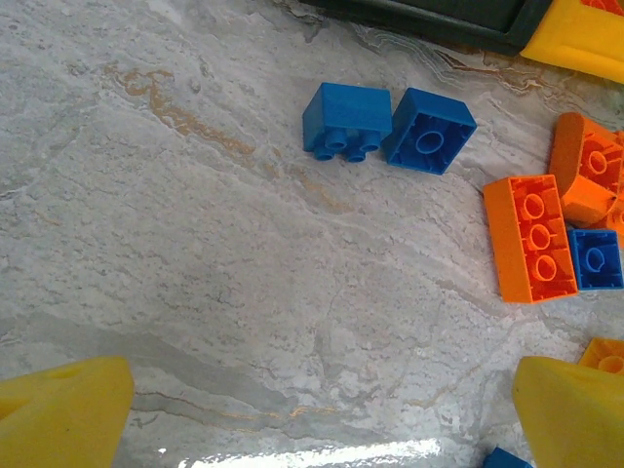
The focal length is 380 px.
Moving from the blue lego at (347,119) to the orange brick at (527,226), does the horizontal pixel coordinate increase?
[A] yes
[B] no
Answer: [A]
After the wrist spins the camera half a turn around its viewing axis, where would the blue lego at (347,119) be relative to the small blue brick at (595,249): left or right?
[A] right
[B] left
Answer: [A]
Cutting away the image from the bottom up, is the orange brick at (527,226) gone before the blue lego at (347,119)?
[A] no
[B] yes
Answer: [B]
